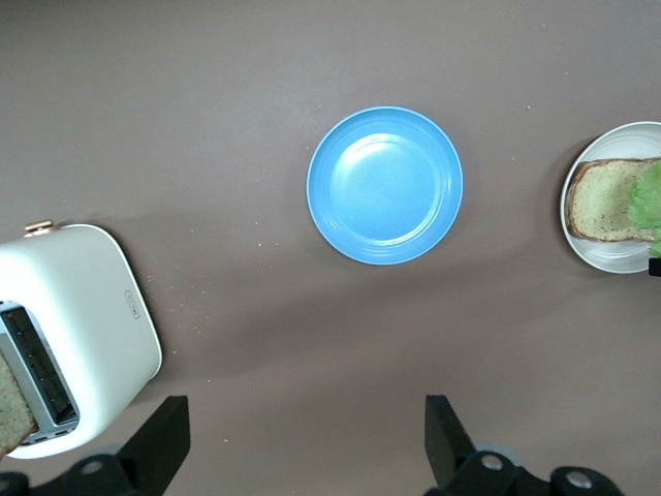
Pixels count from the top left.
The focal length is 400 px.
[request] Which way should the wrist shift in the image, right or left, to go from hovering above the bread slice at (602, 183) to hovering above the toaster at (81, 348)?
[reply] left
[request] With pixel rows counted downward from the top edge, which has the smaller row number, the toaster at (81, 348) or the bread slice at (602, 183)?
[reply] the bread slice
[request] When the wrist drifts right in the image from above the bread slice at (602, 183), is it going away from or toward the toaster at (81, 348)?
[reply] away from
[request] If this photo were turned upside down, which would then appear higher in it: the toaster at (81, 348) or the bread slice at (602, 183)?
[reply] the toaster
